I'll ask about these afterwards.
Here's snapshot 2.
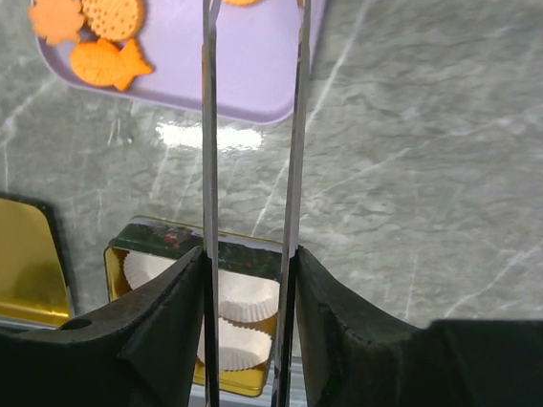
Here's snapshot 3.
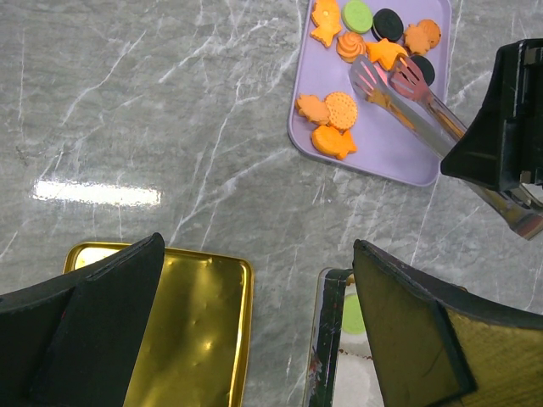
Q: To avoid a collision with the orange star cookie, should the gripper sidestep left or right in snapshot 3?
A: left
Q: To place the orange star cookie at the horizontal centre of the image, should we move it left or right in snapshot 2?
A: right
